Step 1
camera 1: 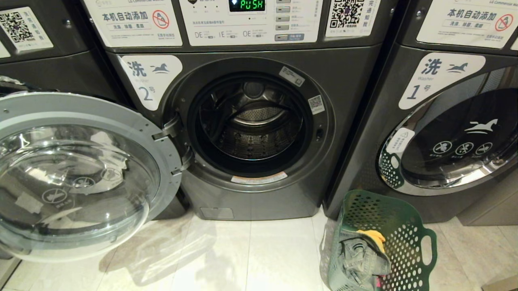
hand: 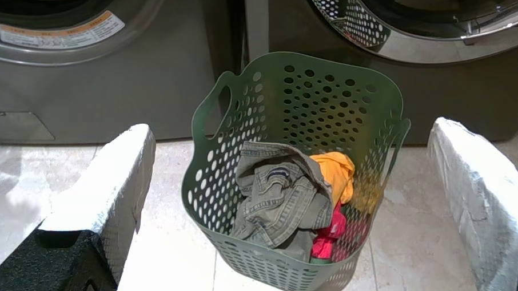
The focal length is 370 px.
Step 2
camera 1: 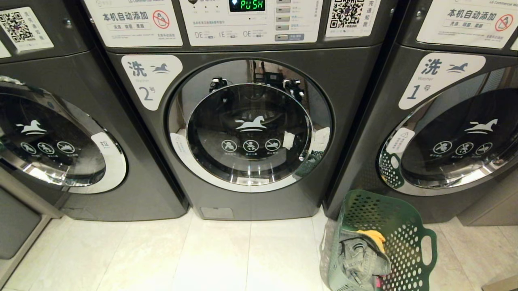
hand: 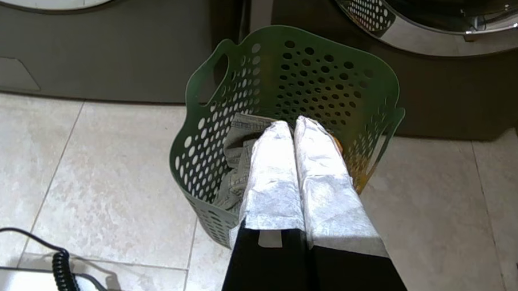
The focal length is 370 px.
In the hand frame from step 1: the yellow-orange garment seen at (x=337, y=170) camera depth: 79.0 cm.
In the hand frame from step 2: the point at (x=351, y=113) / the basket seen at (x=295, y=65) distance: 15.9 cm.
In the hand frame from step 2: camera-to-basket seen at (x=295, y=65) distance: 75.0 cm.
